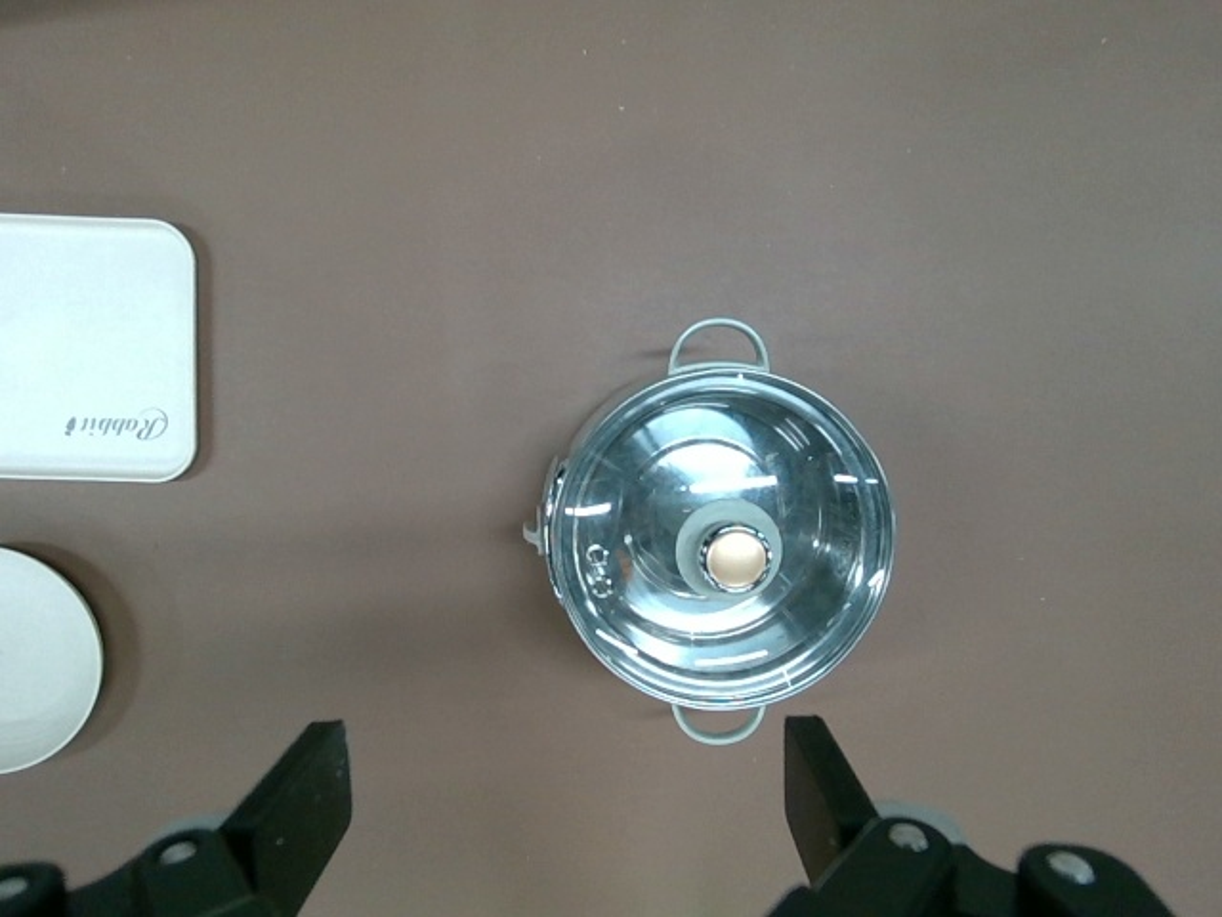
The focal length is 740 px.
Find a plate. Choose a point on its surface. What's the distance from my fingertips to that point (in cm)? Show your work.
Where the fingertips would meet: at (567, 730), depth ≈ 16.4 cm
Plate: at (35, 661), depth ≈ 64.1 cm
Ahead = object depth - fingertip depth = 64.1 - 16.4 = 47.7 cm
Right of the fingertips ≈ -49.8 cm
Down from the fingertips ≈ 11.6 cm
Total distance = √(ahead² + right² + down²) = √(47.7² + (-49.8)² + 11.6²) = 69.9 cm
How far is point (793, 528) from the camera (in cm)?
59.3
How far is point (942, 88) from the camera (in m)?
0.621
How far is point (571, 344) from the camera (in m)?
0.633
